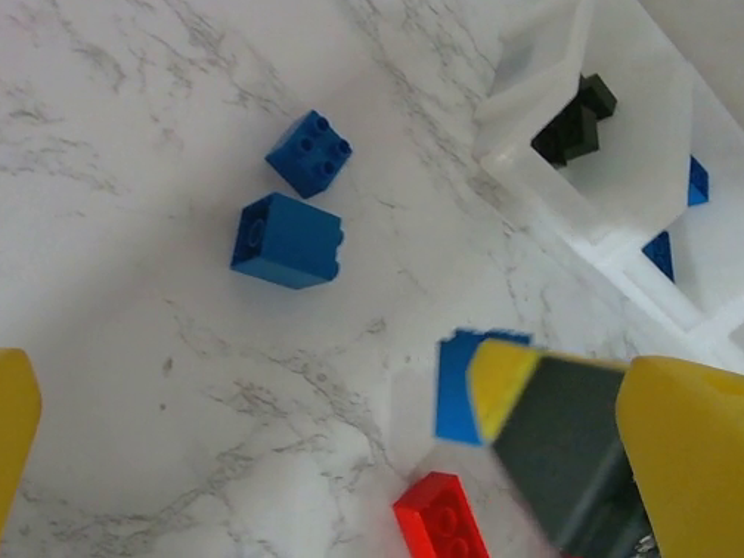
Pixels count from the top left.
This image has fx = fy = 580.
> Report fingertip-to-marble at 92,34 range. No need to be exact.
Looks like 22cm.
